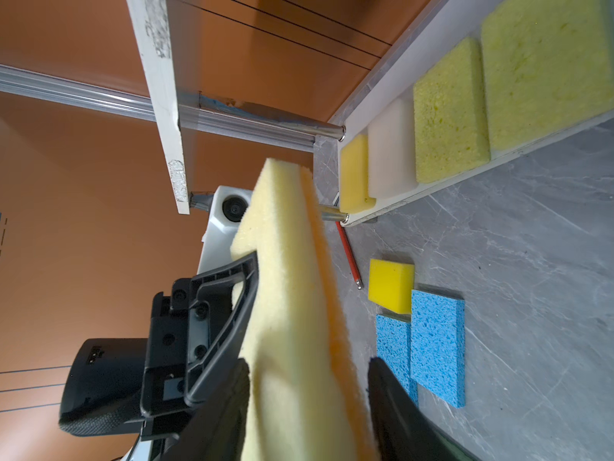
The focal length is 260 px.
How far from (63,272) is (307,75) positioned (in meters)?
0.73

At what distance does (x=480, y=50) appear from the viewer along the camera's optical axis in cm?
24.4

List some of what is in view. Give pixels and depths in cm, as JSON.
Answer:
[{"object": "yellow sponge", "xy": [392, 285], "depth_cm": 41.4}]

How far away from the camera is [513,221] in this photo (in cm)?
27.9

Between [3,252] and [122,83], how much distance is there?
459 mm

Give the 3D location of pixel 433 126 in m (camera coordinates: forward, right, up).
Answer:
(0.284, 0.141, 0.109)

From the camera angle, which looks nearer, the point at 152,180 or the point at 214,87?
the point at 214,87

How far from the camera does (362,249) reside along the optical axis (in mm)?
545

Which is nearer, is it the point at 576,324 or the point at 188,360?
the point at 188,360

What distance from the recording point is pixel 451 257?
1.139 feet

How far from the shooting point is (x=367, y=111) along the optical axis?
0.44 metres

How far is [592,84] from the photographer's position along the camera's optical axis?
16.6 centimetres

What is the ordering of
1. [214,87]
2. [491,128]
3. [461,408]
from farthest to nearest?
[214,87]
[461,408]
[491,128]

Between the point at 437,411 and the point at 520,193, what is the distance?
28.2cm

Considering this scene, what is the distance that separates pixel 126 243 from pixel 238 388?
2.445 ft

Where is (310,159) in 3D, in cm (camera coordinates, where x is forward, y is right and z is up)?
(88.7, 1.0, 23.0)

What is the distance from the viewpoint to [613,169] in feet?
0.69

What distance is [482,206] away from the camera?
1.024ft
